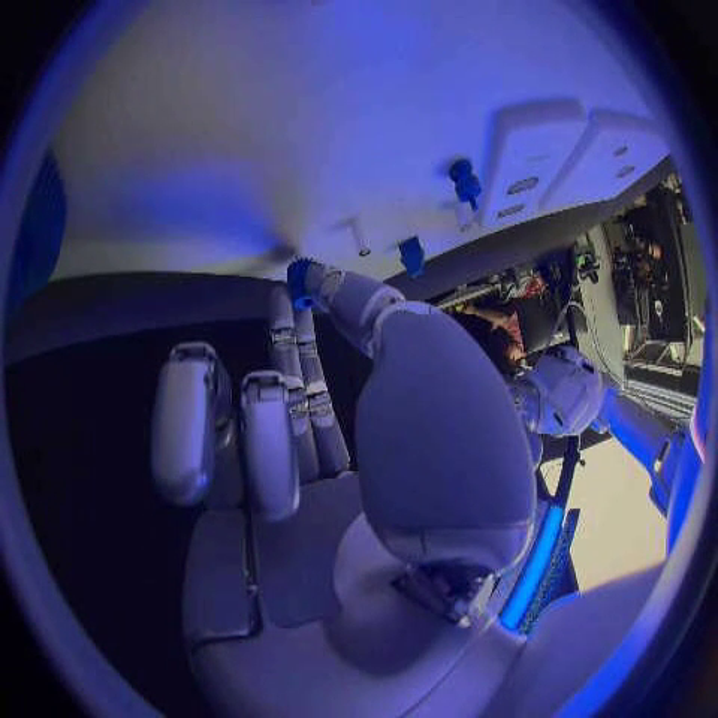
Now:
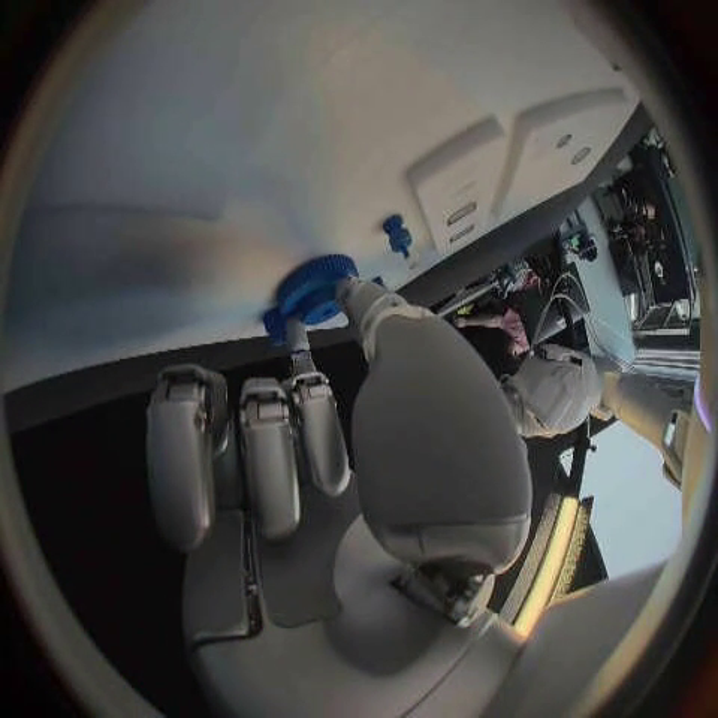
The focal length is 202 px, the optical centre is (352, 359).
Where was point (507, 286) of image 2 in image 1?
[510, 291]
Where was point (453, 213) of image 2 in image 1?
[516, 182]
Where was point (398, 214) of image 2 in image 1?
[469, 162]
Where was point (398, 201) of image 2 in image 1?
[476, 147]
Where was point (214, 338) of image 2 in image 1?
[221, 267]
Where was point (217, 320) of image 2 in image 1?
[231, 237]
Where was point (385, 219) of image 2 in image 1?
[454, 163]
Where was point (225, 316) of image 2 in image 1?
[242, 232]
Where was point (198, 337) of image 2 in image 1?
[201, 259]
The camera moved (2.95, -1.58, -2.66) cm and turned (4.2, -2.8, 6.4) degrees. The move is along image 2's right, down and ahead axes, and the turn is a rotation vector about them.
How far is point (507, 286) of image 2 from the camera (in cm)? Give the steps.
Same point in image 1: (510, 291)
Lens distortion: too large to triangulate
Estimated depth ≈ 107.0 cm
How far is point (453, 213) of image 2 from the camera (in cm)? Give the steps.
Same point in image 1: (516, 182)
Lens distortion: too large to triangulate
Estimated depth ≈ 11.2 cm
